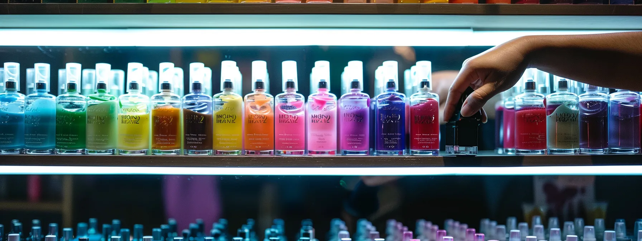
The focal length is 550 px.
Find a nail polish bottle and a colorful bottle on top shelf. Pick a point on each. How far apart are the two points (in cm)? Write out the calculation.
Nail polish bottle: at (354, 115), depth: about 70.1 cm
Colorful bottle on top shelf: at (290, 114), depth: about 70.0 cm
Offset across the image: about 8.3 cm
Depth offset = 70.1 - 70.0 = 0.1 cm
Straight-line distance = sqrt(offset across the image^2 + depth offset^2) = sqrt(8.3^2 + 0.1^2) = 8.3 cm
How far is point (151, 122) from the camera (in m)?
0.704
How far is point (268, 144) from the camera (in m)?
0.697
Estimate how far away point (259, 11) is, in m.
0.667
